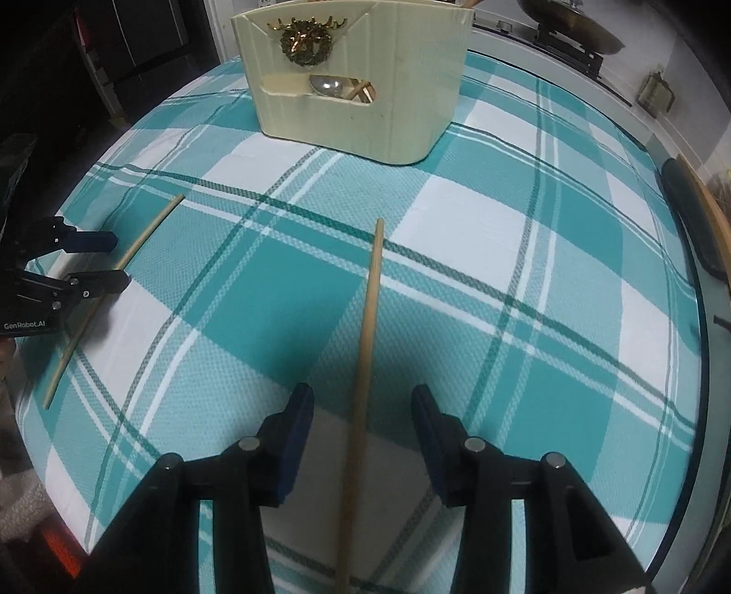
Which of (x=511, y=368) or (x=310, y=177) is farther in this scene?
(x=310, y=177)

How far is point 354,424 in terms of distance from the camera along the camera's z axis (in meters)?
0.125

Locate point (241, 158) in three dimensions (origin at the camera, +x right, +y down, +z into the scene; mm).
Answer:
(-102, -135, 196)

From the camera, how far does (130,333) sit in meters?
0.141

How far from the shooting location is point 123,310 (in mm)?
148

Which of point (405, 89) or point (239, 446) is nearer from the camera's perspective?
point (239, 446)

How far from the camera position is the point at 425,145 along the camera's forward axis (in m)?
0.175

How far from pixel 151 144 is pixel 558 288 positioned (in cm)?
44.9

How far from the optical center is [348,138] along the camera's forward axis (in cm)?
17.7

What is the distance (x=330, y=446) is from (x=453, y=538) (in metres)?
0.081

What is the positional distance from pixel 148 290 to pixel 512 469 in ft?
0.729

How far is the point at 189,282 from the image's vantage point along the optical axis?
15.3cm

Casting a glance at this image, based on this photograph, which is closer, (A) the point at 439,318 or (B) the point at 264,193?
(A) the point at 439,318

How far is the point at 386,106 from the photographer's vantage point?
13.9 centimetres

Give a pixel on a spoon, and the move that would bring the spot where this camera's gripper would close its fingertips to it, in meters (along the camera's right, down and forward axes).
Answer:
(327, 87), offset (-0.024, -0.190, 0.012)

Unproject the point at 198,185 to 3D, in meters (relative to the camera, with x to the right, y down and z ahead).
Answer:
(-0.135, -0.109, 0.187)

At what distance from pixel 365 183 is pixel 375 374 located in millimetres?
128

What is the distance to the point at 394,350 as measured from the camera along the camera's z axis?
5.41 inches
